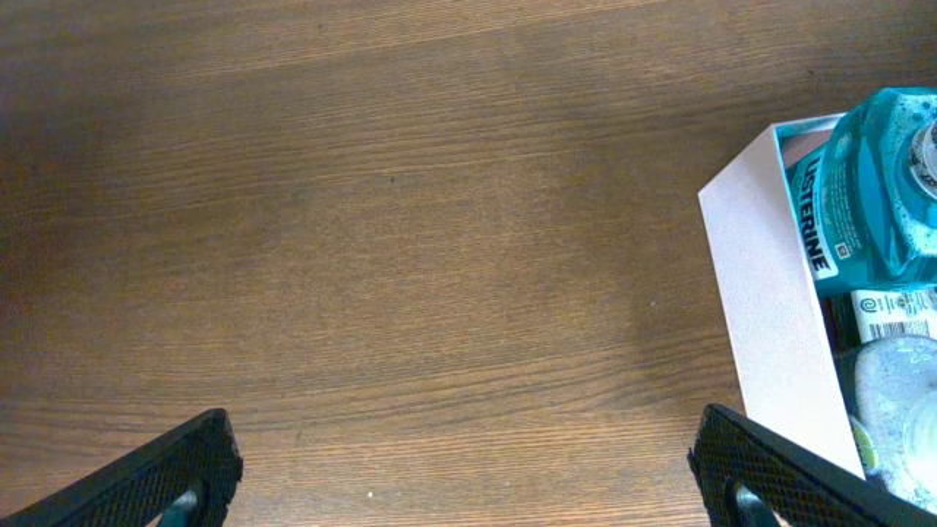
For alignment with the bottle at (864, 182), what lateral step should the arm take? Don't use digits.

Right by fifteen centimetres

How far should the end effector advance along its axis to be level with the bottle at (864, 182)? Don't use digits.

Eleven centimetres

